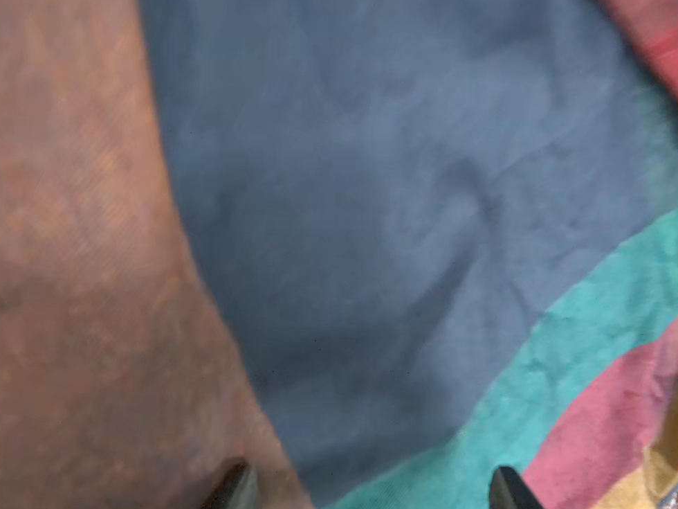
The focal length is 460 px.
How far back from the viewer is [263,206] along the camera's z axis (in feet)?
0.27

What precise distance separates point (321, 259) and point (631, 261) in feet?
0.33

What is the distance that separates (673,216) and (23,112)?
0.16 m

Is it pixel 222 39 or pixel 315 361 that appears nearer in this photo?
pixel 222 39

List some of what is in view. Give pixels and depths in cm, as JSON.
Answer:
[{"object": "block-plaid shirt", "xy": [374, 475], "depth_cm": 11.4}]

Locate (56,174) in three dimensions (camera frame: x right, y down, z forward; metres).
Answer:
(-0.043, -0.012, 0.074)

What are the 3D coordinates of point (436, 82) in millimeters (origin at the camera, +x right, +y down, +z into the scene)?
(19, -32, 89)

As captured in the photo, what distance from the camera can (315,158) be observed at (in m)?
0.08

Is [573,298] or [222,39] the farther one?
[573,298]

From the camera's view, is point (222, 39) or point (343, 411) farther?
point (343, 411)

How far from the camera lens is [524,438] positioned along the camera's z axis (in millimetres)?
132

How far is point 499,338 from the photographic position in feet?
0.38

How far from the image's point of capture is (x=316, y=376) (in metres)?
0.10

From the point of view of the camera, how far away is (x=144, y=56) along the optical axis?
7.3 cm

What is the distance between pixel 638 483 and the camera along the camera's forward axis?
0.17 meters

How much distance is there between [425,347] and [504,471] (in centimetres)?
3.0

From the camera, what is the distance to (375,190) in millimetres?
90

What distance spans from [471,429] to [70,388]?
0.09 metres
